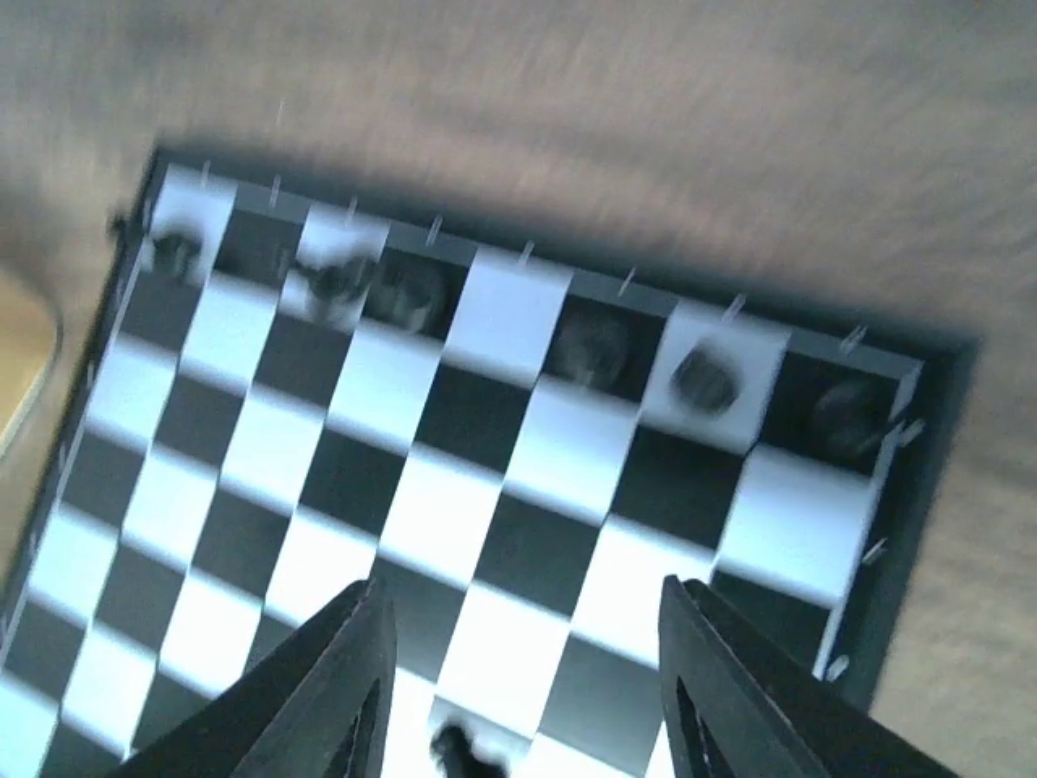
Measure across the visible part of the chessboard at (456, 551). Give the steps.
Actual size ≈ 27.7 cm
Edge pixels: (55, 446), (880, 662)
Size in the image = √((880 - 55)² + (662 - 446)²) = 853 px
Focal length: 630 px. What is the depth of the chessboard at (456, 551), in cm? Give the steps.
Depth = focal length · actual size / size in the image = 630 · 27.7 / 853 = 20.5 cm
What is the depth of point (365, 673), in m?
0.082
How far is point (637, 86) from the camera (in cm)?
20.8
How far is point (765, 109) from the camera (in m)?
0.197
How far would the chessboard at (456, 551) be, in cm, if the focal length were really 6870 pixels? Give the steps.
Depth = focal length · actual size / size in the image = 6870 · 27.7 / 853 = 223.1 cm
